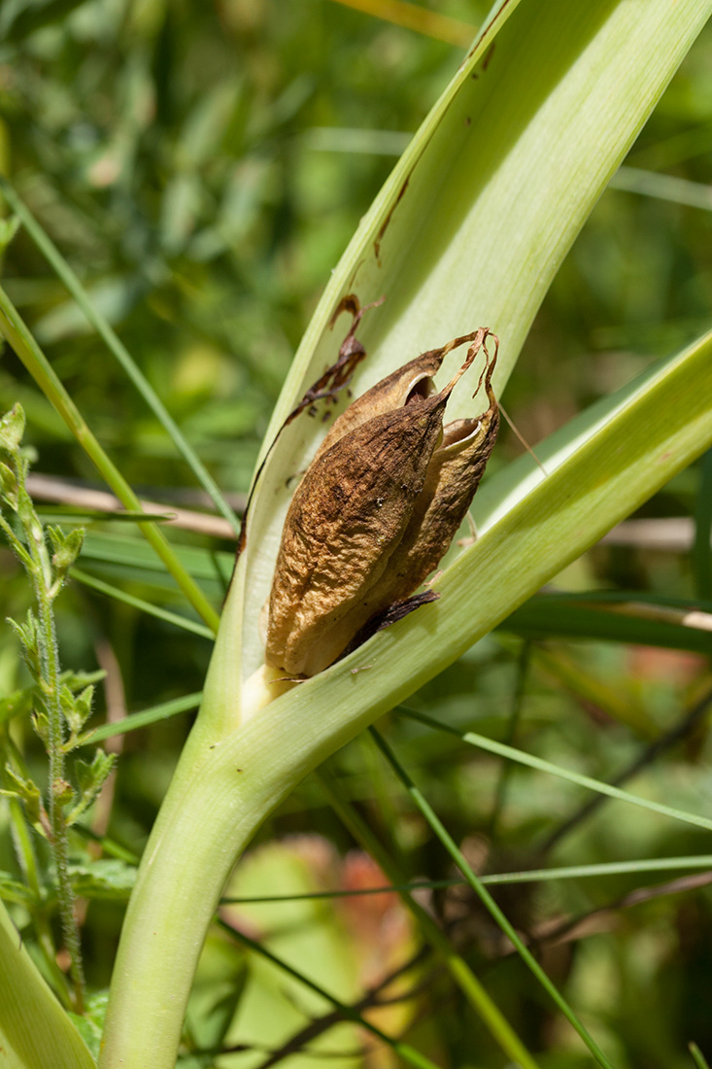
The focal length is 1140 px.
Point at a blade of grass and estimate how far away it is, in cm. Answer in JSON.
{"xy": [511, 738], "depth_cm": 20.1}
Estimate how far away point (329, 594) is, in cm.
14.1
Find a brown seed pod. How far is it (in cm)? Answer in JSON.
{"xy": [374, 509], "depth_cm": 13.7}
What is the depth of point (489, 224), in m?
0.158
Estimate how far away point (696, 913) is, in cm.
26.5
